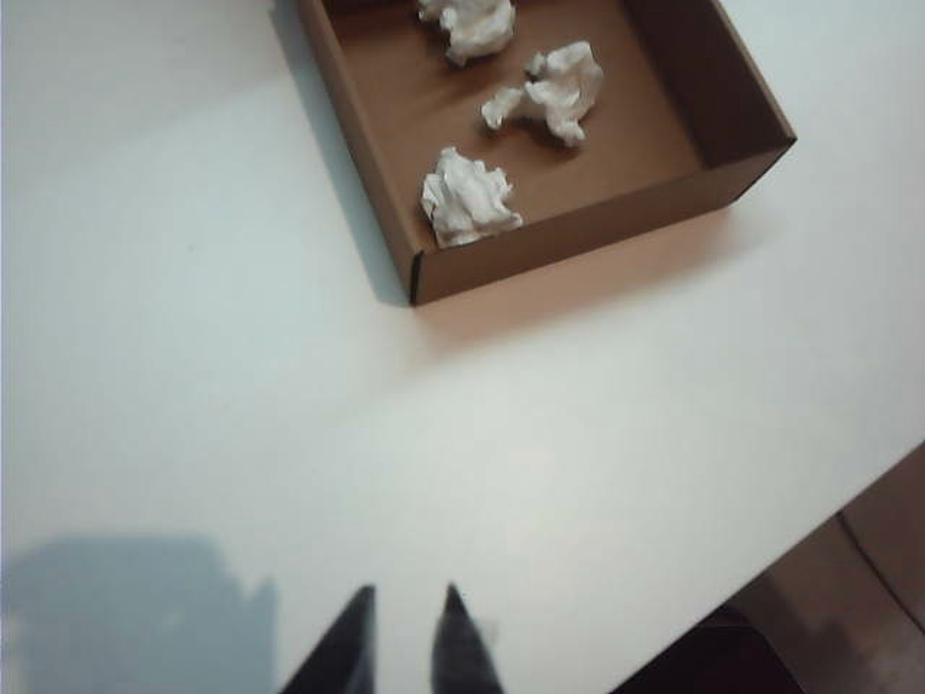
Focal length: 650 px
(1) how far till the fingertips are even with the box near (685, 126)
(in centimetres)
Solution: 34.6 cm
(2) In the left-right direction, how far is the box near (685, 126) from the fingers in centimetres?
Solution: right by 13.2 cm
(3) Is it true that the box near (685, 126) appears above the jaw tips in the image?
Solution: yes
